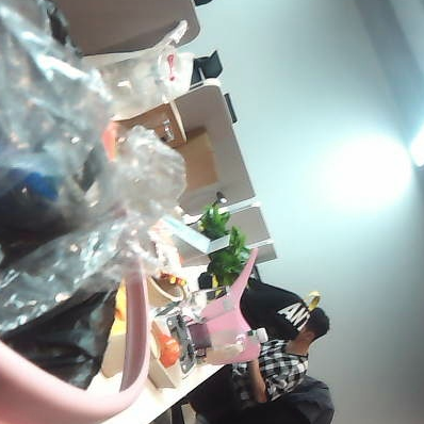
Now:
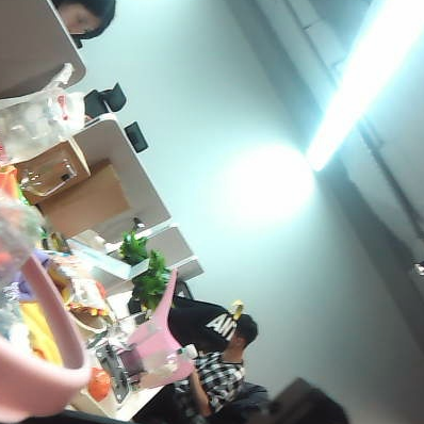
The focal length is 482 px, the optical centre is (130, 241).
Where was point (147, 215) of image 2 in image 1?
[231, 191]
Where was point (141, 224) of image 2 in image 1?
[223, 199]
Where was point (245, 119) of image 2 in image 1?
[346, 102]
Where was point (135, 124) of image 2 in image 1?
[227, 95]
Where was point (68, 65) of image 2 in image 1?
[184, 23]
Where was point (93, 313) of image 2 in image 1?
[171, 281]
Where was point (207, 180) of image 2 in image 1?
[294, 163]
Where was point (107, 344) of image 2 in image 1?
[178, 314]
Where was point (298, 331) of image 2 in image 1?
[370, 333]
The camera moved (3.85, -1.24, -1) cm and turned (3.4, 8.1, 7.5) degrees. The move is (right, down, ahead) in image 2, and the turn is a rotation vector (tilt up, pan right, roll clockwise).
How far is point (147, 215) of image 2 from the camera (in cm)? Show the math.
In image 1: (231, 191)
Lens distortion: small
With the camera's turn undone = (231, 191) rotated by (-3.4, -8.1, -7.5) degrees = (156, 212)
Parallax in x = 156 − 147 = 9 px, too small to triangulate
Depth ≈ 205.1 cm
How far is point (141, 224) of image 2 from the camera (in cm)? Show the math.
In image 1: (223, 199)
Lens distortion: small
With the camera's turn undone = (223, 199) rotated by (-3.4, -8.1, -7.5) degrees = (149, 221)
Parallax in x = 149 − 141 = 8 px, too small to triangulate
Depth ≈ 209.4 cm
